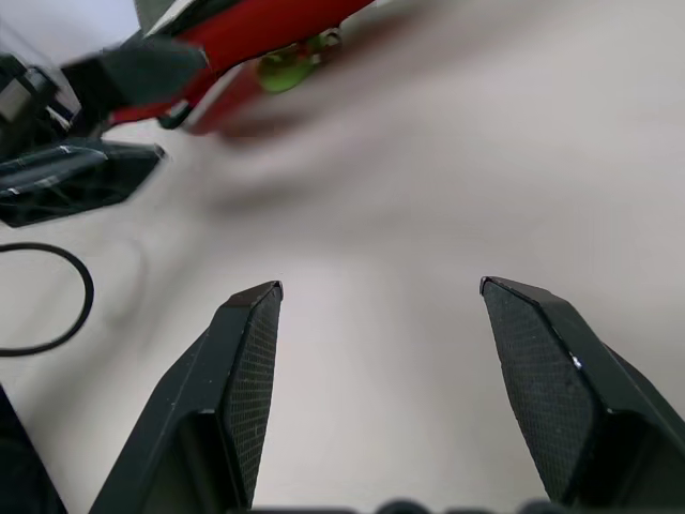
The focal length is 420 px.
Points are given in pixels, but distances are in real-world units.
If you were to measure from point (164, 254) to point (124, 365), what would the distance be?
0.081 m

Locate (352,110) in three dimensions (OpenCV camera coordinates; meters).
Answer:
(0.011, -0.098, 0.282)

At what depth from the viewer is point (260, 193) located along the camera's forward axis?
285 mm

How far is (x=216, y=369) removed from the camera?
2.60 inches

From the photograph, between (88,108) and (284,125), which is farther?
(284,125)

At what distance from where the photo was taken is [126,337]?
0.277 metres

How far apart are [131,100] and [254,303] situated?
0.171 m

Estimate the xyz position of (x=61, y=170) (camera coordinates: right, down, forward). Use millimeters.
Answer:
(-89, -28, 135)

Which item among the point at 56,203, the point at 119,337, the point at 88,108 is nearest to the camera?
the point at 56,203

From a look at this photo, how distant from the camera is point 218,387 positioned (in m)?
0.063

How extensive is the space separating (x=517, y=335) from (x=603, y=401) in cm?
2.5

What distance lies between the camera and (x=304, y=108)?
310 millimetres

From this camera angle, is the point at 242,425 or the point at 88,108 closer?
the point at 242,425

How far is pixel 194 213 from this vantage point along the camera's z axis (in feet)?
1.018

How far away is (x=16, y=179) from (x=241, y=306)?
0.359ft

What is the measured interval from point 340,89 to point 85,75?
165mm

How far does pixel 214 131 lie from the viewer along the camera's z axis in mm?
355

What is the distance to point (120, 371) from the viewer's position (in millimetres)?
264

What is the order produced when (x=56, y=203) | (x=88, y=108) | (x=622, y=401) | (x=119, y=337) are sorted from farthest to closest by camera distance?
(x=119, y=337) > (x=88, y=108) > (x=56, y=203) > (x=622, y=401)

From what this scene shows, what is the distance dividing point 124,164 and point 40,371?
245 millimetres

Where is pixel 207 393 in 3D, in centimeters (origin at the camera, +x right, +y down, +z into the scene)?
(-1.9, 2.0, 6.3)

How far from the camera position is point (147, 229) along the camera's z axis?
1.074 ft

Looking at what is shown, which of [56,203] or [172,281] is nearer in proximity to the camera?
[56,203]
